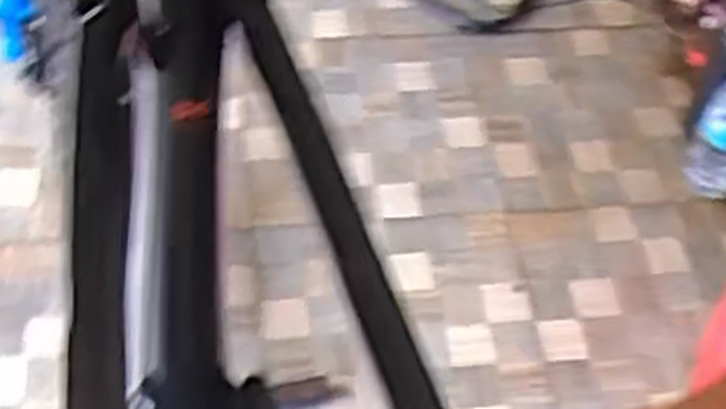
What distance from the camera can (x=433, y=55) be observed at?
1.924 metres

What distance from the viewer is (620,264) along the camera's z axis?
169.8cm

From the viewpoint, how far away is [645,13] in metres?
2.040

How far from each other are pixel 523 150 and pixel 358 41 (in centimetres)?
35.3

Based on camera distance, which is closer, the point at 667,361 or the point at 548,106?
the point at 667,361

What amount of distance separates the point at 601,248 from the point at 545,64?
0.405 metres

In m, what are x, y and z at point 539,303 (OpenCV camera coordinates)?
(0.263, 0.148, 1.629)

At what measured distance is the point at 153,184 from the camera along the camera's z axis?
0.489 m

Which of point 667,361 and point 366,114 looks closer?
point 667,361

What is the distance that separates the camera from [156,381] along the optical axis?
0.560 metres

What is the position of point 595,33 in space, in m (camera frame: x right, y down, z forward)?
(0.427, -0.315, 1.995)

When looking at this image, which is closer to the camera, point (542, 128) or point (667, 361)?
point (667, 361)

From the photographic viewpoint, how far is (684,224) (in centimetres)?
178.4

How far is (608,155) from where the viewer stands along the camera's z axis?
1835mm

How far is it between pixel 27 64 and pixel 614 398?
0.937 meters

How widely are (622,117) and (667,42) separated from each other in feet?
0.682

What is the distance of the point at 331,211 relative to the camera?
0.428 metres

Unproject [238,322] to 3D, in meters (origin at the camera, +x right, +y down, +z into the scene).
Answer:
(-0.180, 0.169, 1.554)

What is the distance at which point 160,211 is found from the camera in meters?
0.499

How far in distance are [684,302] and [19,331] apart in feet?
3.214

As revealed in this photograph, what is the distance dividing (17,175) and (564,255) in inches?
33.95
